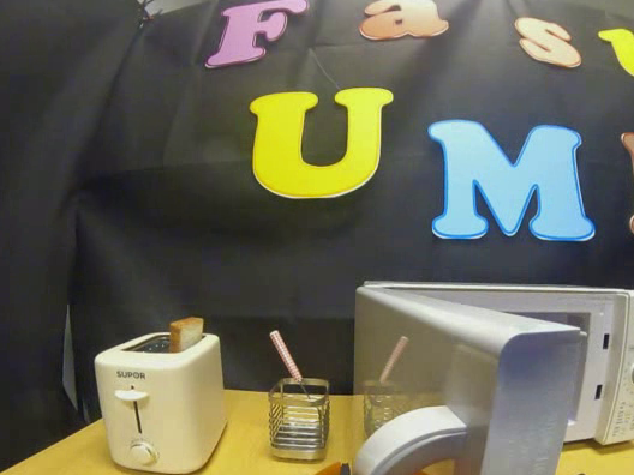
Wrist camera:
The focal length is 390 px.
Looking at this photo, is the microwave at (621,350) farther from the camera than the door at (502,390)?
yep
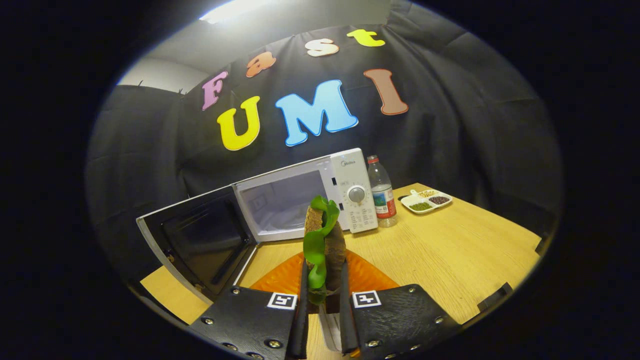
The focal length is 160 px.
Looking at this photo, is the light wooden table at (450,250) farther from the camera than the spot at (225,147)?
nope
